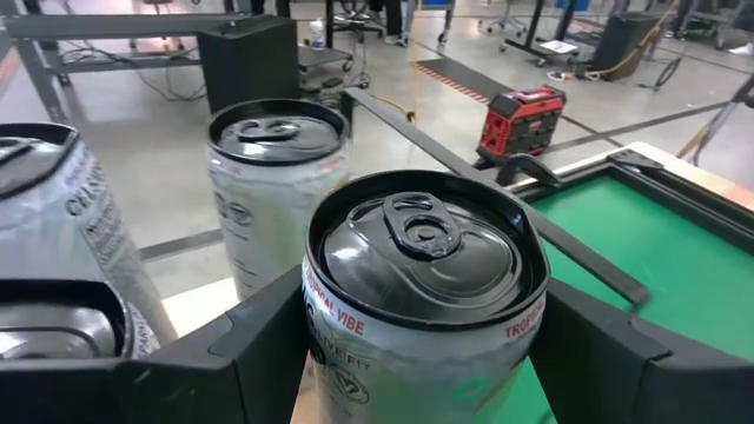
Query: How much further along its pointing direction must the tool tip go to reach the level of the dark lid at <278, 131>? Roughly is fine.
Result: ~0.05 m
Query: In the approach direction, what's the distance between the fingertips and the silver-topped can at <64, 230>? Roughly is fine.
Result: ~0.01 m
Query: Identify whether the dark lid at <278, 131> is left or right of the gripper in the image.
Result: Left
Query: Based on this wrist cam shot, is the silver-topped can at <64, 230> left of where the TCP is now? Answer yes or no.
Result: Yes
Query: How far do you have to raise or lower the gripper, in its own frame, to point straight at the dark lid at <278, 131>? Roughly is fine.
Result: 0.04 m up
